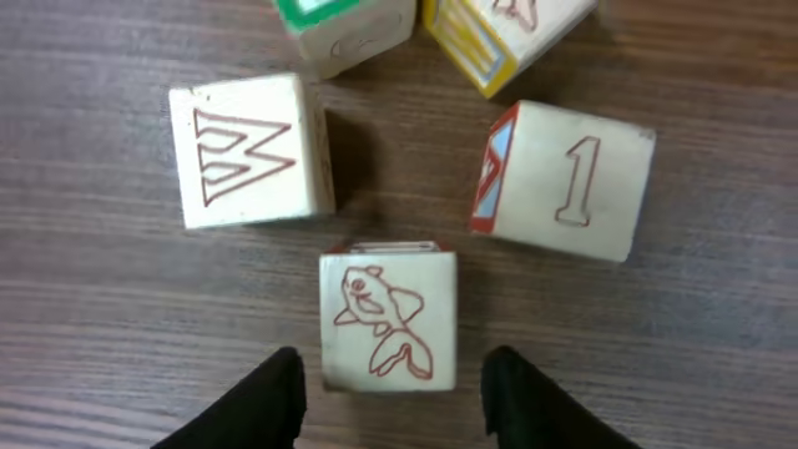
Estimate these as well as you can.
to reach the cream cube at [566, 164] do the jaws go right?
Yes.
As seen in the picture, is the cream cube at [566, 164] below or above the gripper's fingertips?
Above.
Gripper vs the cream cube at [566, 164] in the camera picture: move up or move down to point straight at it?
up
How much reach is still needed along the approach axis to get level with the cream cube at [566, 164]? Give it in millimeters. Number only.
12
